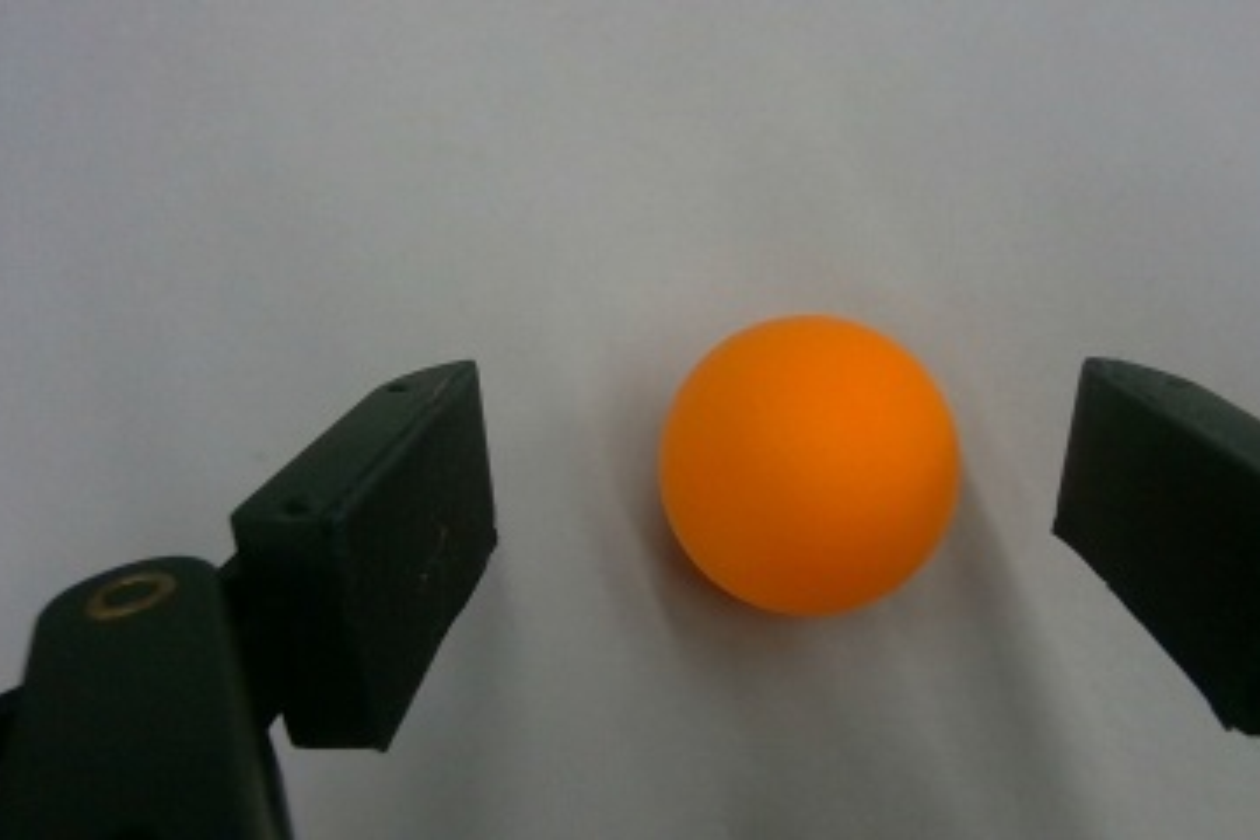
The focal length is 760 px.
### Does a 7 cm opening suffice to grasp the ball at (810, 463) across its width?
yes

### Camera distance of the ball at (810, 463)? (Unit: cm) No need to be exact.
about 9 cm

